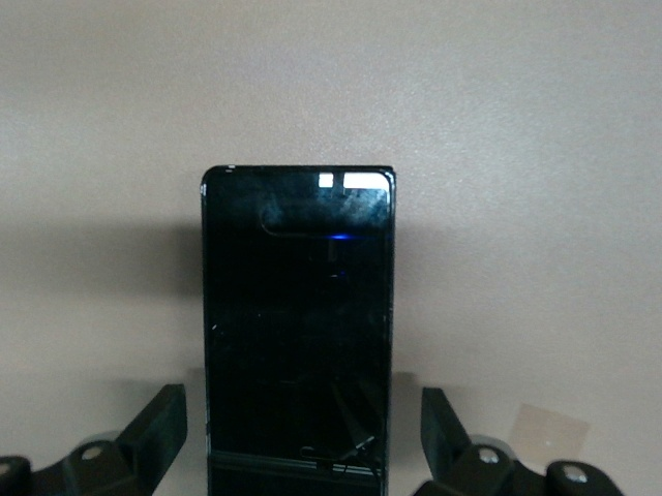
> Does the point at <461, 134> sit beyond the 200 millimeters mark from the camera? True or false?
false
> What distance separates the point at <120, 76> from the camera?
The camera is 153 millimeters from the point at <120, 76>.
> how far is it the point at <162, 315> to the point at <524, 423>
Straight line: 156 millimeters.
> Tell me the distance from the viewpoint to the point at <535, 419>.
It's roughly 164 millimeters from the lens.
